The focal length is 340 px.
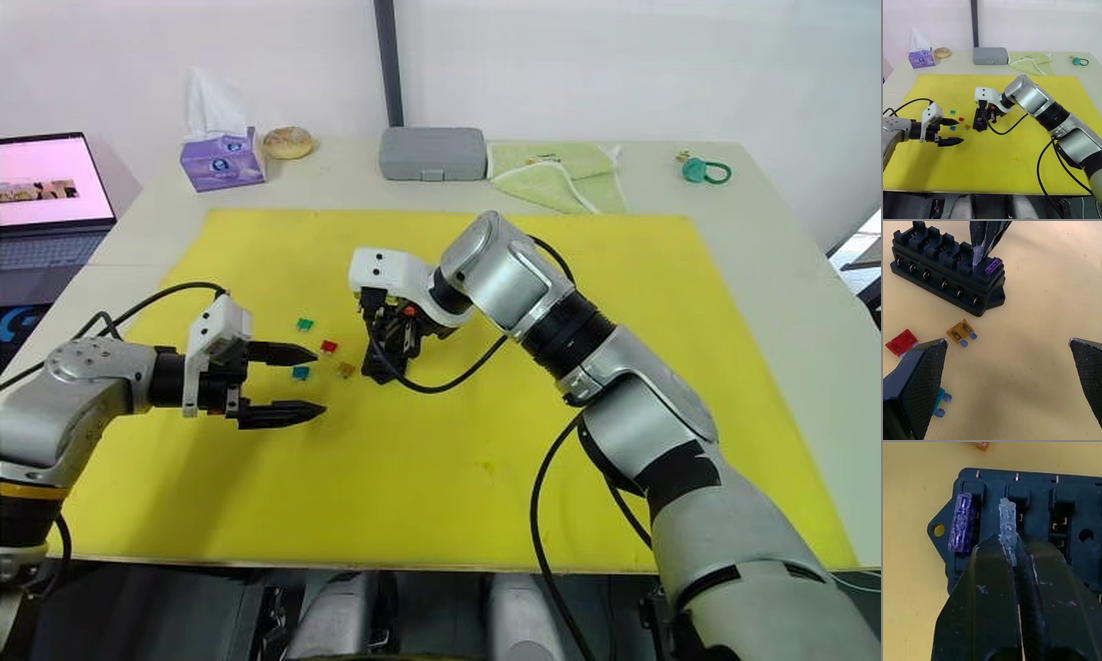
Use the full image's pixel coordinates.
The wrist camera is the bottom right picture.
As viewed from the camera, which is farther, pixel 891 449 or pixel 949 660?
pixel 891 449

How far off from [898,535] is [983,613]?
8.4 centimetres

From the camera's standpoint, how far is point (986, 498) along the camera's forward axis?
0.405 feet

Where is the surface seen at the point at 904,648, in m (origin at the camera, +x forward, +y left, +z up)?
(0.137, 0.036, -0.039)

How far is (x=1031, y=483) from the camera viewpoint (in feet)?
0.406

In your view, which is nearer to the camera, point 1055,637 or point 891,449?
point 1055,637

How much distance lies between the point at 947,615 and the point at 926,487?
0.082 metres

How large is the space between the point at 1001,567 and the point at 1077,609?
0.018 meters

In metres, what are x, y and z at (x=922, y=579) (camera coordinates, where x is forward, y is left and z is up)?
(0.136, 0.029, -0.011)

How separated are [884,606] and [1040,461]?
0.088 metres

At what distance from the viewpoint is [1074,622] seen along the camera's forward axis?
64 millimetres

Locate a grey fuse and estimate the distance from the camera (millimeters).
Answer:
[1007, 524], 103 millimeters

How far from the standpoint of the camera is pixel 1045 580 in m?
0.071

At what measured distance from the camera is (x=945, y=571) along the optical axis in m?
0.132

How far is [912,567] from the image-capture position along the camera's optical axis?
136 mm

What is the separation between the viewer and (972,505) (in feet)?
0.397

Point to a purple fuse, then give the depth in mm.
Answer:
(961, 524), 120 mm

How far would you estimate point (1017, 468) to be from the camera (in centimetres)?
13.6
